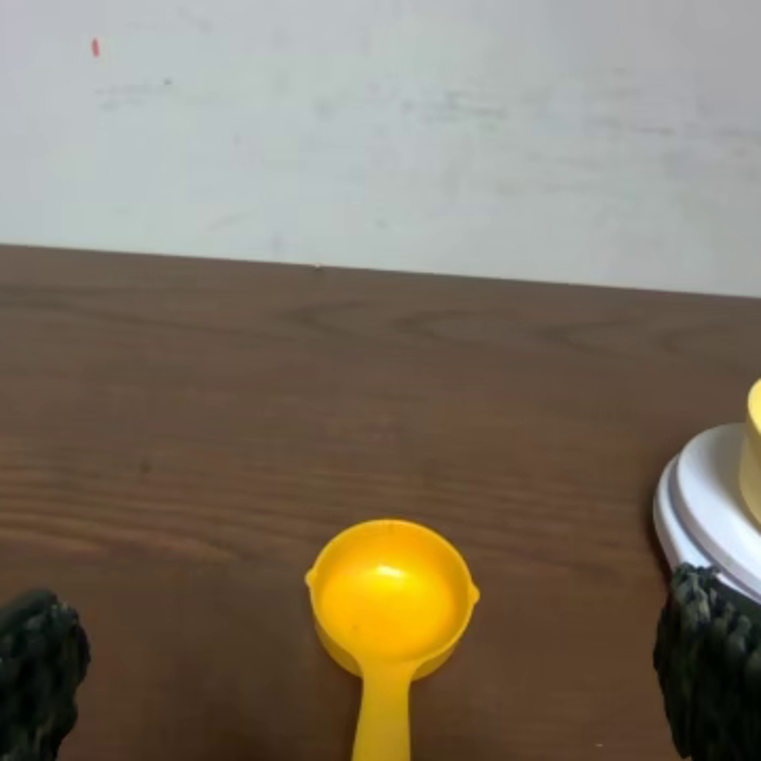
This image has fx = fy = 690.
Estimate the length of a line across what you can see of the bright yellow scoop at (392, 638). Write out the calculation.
Actual size ~ 5.3 cm
Edge pixels: (333, 655), (468, 618)
Size in the image = sqrt((468 - 333)**2 + (655 - 618)**2) = 140 px
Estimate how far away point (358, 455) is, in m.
0.384
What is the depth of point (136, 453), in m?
0.370
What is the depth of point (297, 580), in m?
0.305
